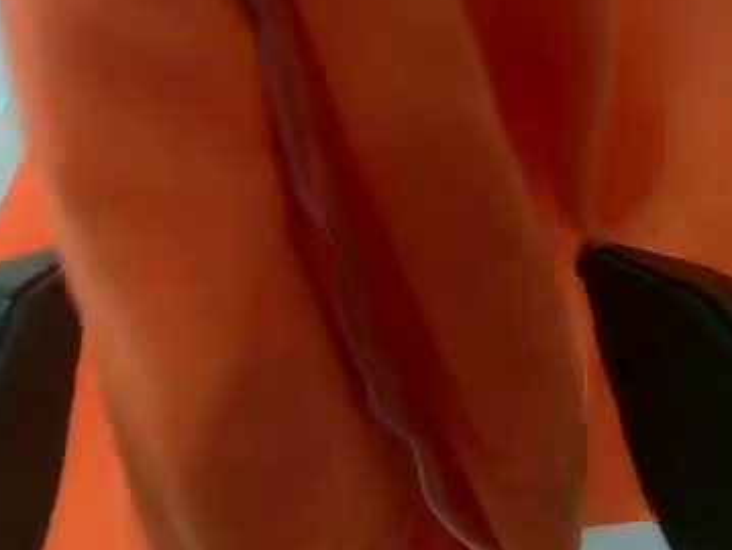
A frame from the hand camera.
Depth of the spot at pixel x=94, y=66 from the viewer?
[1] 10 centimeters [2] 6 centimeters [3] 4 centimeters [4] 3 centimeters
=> [2]
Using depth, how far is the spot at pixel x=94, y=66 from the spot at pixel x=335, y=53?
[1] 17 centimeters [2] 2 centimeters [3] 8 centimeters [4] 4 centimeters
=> [2]
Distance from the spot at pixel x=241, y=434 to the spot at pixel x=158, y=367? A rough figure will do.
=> 1 centimeter.
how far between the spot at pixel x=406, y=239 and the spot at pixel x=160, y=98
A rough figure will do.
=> 3 centimeters.
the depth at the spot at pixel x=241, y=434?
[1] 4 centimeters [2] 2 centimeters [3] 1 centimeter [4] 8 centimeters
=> [4]
